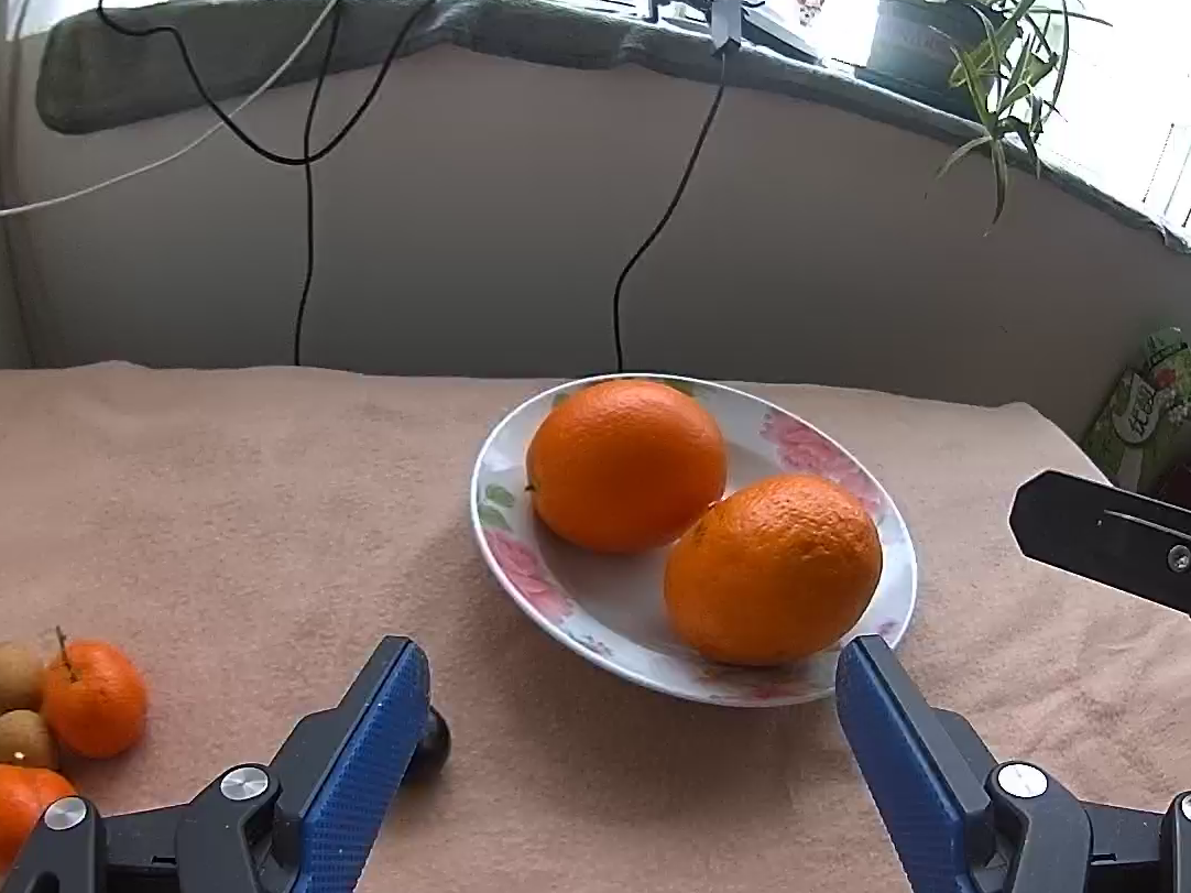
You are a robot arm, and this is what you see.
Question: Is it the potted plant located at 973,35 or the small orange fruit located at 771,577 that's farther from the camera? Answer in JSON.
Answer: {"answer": "potted plant"}

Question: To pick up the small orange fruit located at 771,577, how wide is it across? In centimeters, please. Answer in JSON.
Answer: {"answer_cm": 7.0}

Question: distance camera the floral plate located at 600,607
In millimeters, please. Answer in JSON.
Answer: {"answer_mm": 235}

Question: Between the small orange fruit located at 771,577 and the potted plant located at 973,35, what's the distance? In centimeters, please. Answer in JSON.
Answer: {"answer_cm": 49.9}

